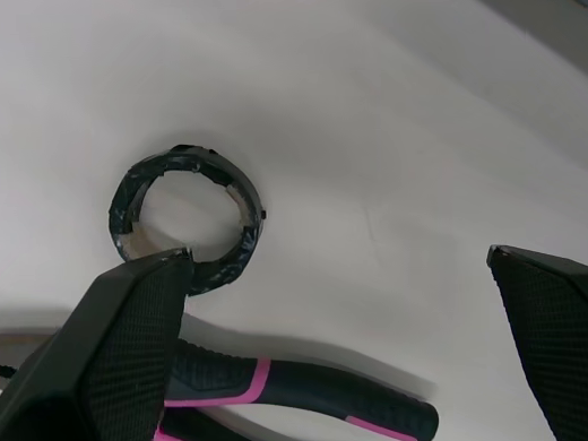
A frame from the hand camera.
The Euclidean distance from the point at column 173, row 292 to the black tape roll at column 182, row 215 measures 0.06 meters.
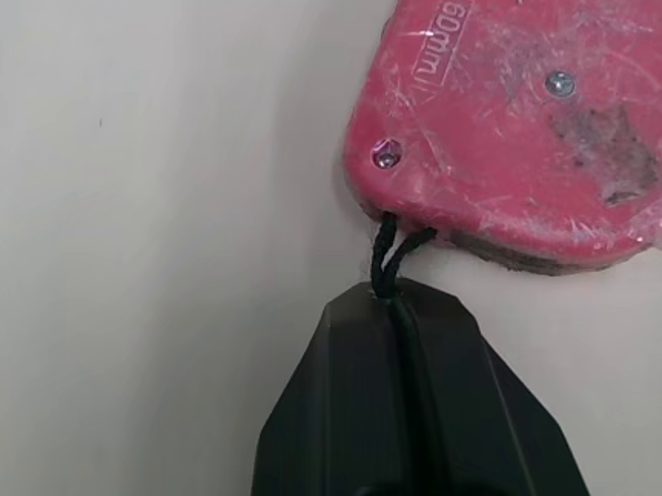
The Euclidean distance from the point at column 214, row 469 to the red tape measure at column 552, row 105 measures 0.08 meters.
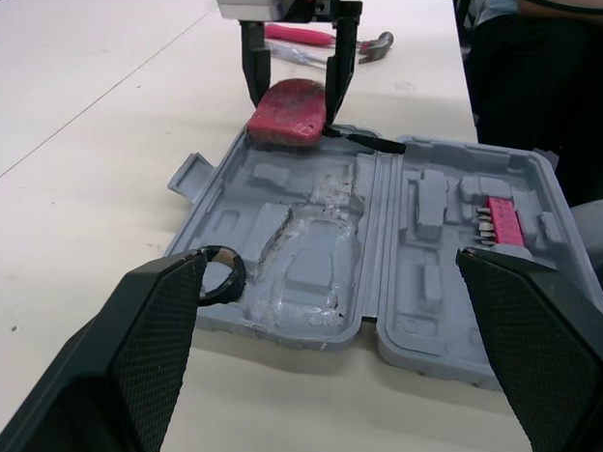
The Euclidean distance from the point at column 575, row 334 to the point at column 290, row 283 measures 0.18 meters.
